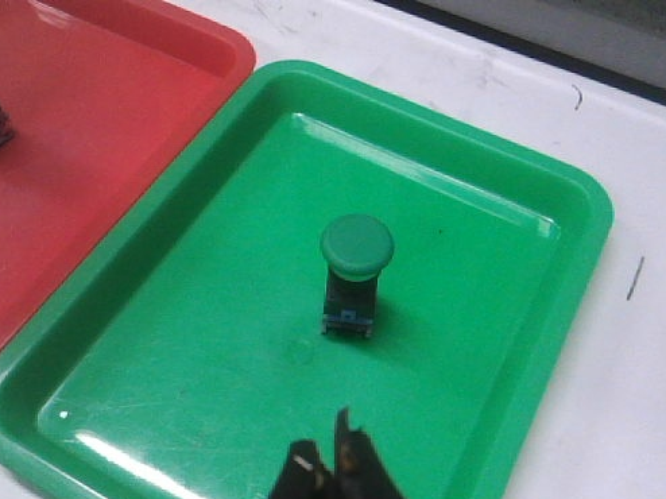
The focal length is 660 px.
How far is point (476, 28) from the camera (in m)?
0.547
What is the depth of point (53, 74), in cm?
49.5
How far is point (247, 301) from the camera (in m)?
0.406
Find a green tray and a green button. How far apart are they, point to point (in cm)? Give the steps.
Green tray: at (151, 398), depth ≈ 37.1 cm
Green button: at (357, 246), depth ≈ 33.9 cm
Offset in the image plane ≈ 14.0 cm
Depth offset = 37.1 - 33.9 = 3.2 cm
Distance = √(offset in the image plane² + depth offset²) = √(14.0² + 3.2²) = 14.4 cm
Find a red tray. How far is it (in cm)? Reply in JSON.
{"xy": [105, 86], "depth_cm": 49.1}
